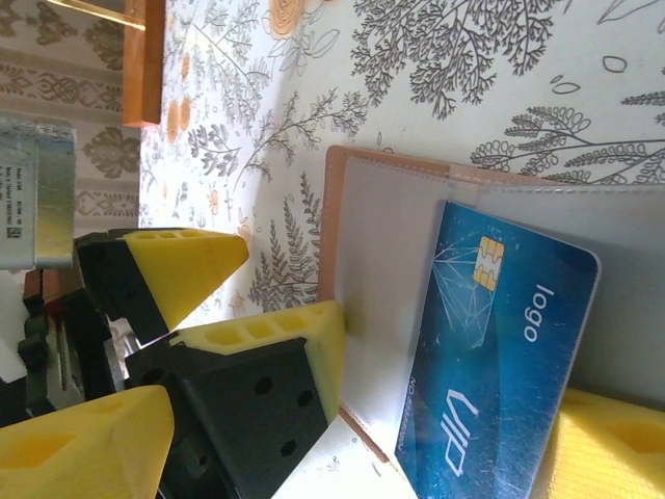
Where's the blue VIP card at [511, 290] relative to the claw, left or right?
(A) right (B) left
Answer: A
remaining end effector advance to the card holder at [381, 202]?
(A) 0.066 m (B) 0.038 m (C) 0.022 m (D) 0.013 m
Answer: A
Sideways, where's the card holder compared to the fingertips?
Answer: Right 0.015 m
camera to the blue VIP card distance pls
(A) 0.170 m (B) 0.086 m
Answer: B
